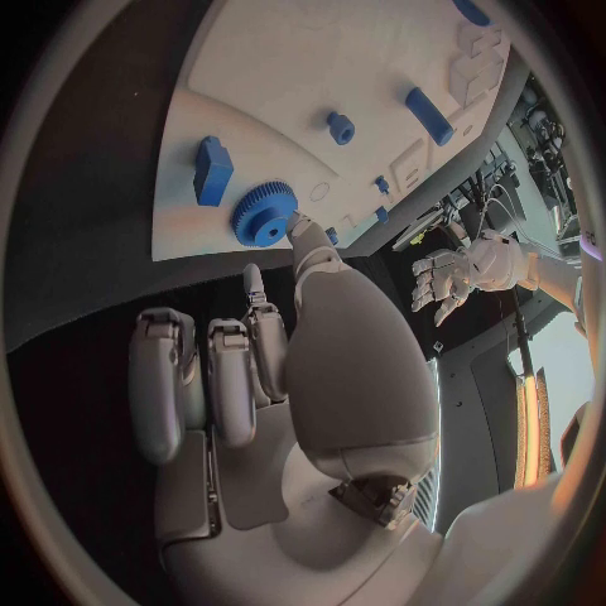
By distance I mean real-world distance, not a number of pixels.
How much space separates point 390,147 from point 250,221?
6.54 inches

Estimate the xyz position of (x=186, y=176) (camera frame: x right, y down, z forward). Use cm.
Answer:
(-6.9, -6.2, 7.9)

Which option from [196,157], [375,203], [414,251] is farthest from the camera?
[414,251]

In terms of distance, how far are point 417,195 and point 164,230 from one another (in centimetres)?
49.1

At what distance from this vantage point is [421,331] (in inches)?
83.46

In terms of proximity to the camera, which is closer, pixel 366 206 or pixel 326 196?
pixel 326 196

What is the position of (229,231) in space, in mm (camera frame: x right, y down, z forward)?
(-66, -54, 148)

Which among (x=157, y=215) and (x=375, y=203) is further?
(x=375, y=203)

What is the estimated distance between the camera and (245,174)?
105 mm

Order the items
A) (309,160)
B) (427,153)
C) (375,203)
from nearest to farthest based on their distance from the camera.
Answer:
(309,160), (427,153), (375,203)

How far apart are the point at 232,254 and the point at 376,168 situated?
0.20 meters

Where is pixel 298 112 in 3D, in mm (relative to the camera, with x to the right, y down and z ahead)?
(0, -86, 74)

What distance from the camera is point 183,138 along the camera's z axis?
0.06 metres

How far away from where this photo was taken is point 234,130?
0.07 m

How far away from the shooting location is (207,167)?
0.213 feet

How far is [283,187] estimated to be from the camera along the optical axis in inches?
5.03

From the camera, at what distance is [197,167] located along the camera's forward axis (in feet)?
0.24

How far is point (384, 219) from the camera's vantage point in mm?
288

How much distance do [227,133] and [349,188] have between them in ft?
0.52

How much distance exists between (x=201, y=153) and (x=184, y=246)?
0.265 ft

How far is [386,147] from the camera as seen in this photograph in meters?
0.14

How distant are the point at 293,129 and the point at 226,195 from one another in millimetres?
62

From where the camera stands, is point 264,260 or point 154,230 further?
point 264,260
